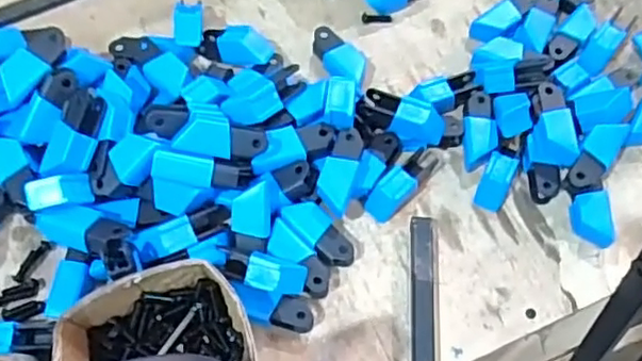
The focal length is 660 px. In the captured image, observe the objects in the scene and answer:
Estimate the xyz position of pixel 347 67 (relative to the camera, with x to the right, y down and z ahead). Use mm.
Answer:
(31, -122, 752)

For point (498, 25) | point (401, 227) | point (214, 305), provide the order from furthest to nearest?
point (498, 25), point (401, 227), point (214, 305)

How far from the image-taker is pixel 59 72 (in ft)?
2.257

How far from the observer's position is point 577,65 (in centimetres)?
75.8

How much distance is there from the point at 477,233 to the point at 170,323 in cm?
32.0

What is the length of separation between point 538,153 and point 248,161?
0.989ft

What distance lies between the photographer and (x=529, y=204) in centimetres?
70.1

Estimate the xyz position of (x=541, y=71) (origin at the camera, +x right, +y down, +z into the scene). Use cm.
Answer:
(24.7, -11.9, 74.9)

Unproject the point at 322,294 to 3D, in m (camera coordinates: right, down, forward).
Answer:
(0.001, 0.111, 0.633)

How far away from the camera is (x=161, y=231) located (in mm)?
623

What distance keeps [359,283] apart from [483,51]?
31.7 cm

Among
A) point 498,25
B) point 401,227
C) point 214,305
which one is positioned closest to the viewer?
point 214,305

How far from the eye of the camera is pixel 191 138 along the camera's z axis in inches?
24.90

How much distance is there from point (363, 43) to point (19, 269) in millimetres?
456

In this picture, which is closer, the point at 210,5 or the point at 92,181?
the point at 92,181

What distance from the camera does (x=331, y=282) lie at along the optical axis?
0.655 m

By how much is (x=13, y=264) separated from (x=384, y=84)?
0.442 m

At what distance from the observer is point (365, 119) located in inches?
27.96

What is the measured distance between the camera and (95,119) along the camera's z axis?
0.655 metres

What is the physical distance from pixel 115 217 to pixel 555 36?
1.765 feet

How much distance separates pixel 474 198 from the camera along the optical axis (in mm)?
696

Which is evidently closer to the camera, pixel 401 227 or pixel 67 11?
pixel 401 227

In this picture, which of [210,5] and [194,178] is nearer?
[194,178]
